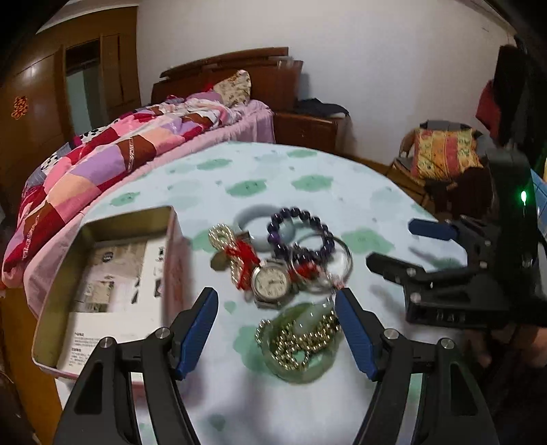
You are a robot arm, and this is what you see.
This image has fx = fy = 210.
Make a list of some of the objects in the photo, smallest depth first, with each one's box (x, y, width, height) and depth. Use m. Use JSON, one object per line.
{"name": "green jade bangle", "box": [256, 303, 86, 80], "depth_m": 0.135}
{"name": "silver bead necklace", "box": [255, 310, 86, 61], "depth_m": 0.150}
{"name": "silver wristwatch", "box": [251, 258, 43, 51], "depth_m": 0.184}
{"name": "silver bangle", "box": [289, 233, 64, 60], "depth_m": 0.197}
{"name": "purple bead bracelet", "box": [267, 207, 68, 57], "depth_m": 0.208}
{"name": "pale gray bangle", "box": [233, 204, 63, 48], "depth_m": 0.244}
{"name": "wooden nightstand", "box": [274, 112, 75, 42], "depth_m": 1.394}
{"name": "floral pillow", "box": [213, 70, 38, 37], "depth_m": 1.425}

